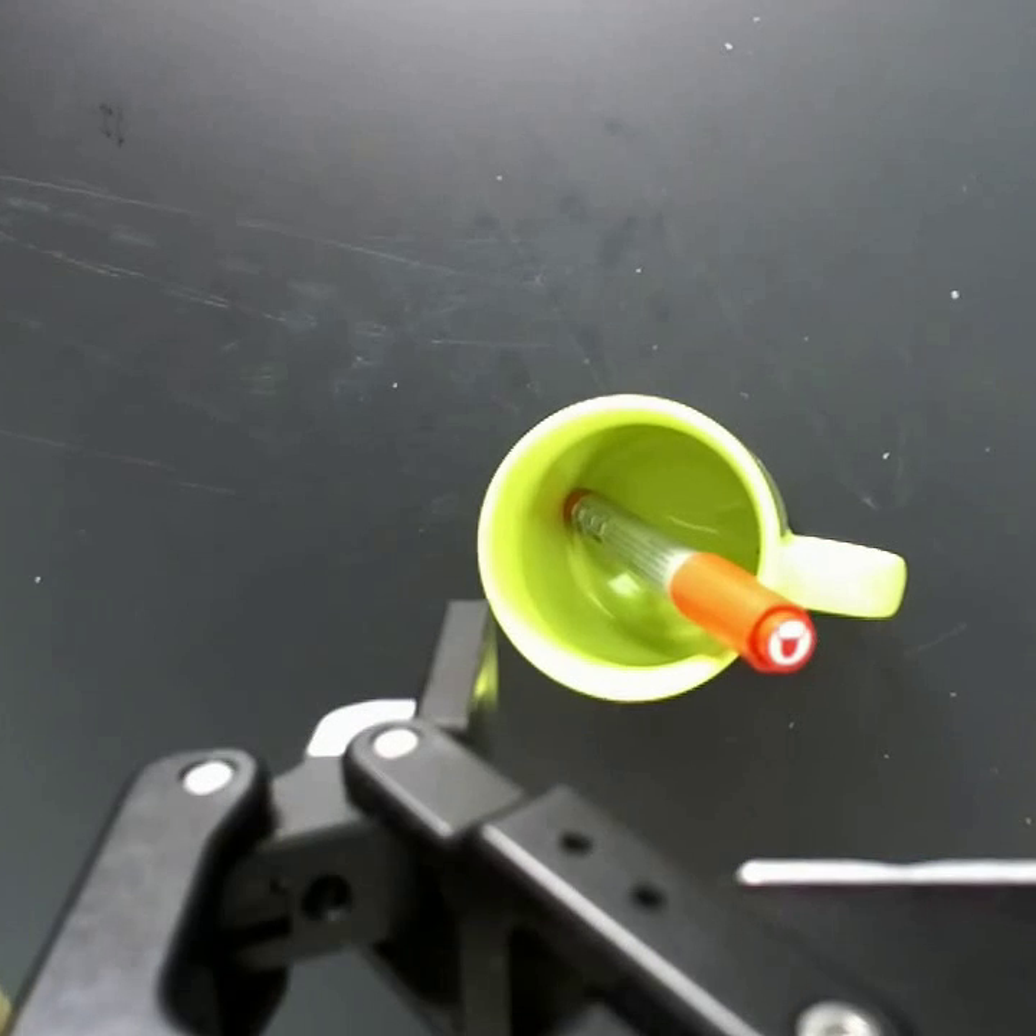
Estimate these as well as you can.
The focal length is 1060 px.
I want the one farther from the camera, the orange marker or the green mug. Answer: The green mug
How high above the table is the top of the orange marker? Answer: 13.1 centimetres
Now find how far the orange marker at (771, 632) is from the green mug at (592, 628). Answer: 11.6 centimetres
